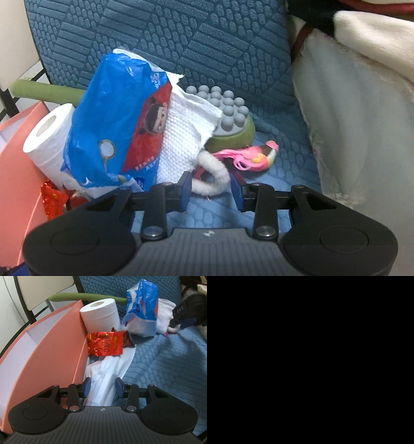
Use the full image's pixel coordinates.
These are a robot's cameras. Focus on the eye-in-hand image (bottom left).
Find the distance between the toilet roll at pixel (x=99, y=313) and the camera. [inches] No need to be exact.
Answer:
Roughly 8 in.
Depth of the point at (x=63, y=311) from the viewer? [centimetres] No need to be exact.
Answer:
Roughly 28 cm.
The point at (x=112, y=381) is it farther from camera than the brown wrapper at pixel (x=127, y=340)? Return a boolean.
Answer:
False
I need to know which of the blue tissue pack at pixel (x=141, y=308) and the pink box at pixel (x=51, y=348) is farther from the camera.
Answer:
The blue tissue pack.
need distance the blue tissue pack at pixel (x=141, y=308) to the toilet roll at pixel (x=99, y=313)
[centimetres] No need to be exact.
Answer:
Roughly 9 cm.
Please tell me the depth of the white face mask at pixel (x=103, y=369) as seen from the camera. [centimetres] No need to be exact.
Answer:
Roughly 17 cm.
